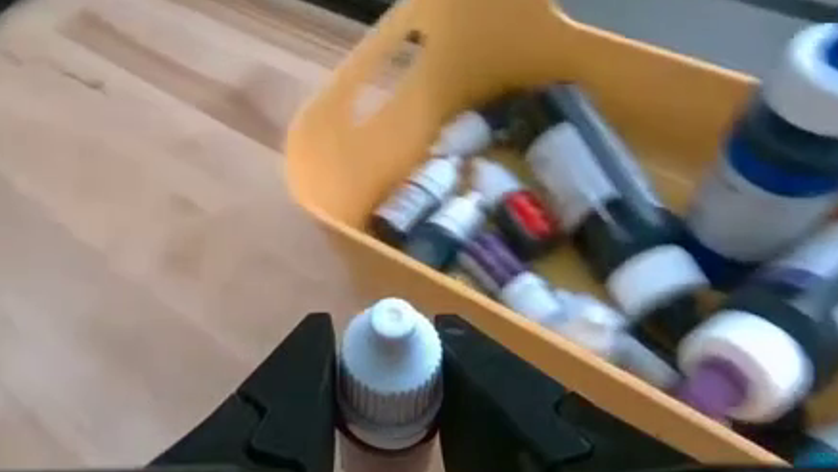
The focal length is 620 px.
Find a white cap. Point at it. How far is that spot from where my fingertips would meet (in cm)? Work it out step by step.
Where the fingertips would meet: pixel (388, 338), depth: about 10.9 cm
White cap: pixel (388, 371), depth: about 8.8 cm
Forward = object depth - fingertip depth = 8.8 - 10.9 = -2.1 cm
Right of the fingertips: about -0.2 cm
Down from the fingertips: about 0.1 cm
Total distance = sqrt(forward^2 + right^2 + down^2) = sqrt((-2.1)^2 + (-0.2)^2 + 0.1^2) = 2.1 cm
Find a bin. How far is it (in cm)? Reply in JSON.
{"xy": [491, 29], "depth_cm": 25.1}
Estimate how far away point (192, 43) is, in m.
0.357
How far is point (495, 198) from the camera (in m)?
0.246
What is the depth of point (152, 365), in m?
0.249
